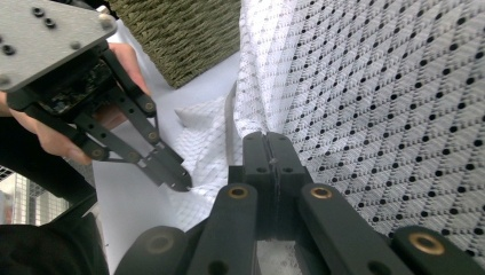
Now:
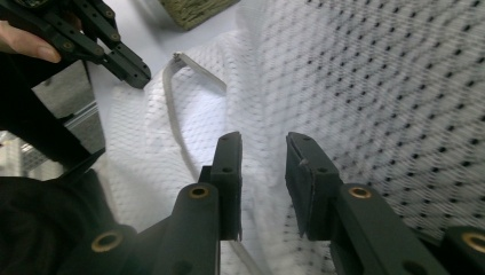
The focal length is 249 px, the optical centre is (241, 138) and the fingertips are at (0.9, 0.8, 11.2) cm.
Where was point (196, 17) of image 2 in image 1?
[184, 76]
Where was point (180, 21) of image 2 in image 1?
[169, 81]
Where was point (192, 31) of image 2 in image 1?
[182, 88]
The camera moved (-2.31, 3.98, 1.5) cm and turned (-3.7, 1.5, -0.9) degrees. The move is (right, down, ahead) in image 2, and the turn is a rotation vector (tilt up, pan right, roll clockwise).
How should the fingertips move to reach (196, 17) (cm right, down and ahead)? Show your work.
Match in image 1: (184, 76)
Lens distortion: small
Corrected for the turn = (184, 76) rotated by (3.7, -1.5, 0.9) degrees = (177, 57)
Parallax in y = 57 - 17 = 40 px
Pixels from centre = 57 - 138 = -81 px
Depth = (focal length * move down - pixels from centre * move ahead) / parallax = (249 * 3.98 - (-81) * 1.5) / 40 = (991.02 - (-121.5)) / 40 = 1112.52 / 40 = 27.8 cm
Right of the camera = (x - centre x) * depth / focal length = (196 - 241) * 27.8 / 249 = -5.0 cm
Down from the camera = (y - centre y) * depth / focal length = (17 - 138) * 27.8 / 249 = -13.5 cm
Offset = (right, down, depth) - fingertips = (-5.0, -13.5, 27.8) - (0.9, 0.8, 11.2) = (-5.9, -14.3, 16.6) cm
Between the fingers? no
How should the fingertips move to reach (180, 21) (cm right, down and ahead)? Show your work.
Match in image 1: (169, 81)
Lens distortion: small
Corrected for the turn = (169, 81) rotated by (3.7, -1.5, 0.9) degrees = (162, 62)
Parallax in y = 62 - 21 = 41 px
Pixels from centre = 62 - 138 = -76 px
Depth = (focal length * move down - pixels from centre * move ahead) / parallax = (249 * 3.98 - (-76) * 1.5) / 41 = (991.02 - (-114)) / 41 = 1105.02 / 41 = 27.0 cm
Right of the camera = (x - centre x) * depth / focal length = (180 - 241) * 27.0 / 249 = -6.6 cm
Down from the camera = (y - centre y) * depth / focal length = (21 - 138) * 27.0 / 249 = -12.7 cm
Offset = (right, down, depth) - fingertips = (-6.6, -12.7, 27.0) - (0.9, 0.8, 11.2) = (-7.5, -13.5, 15.8) cm
Between the fingers? no
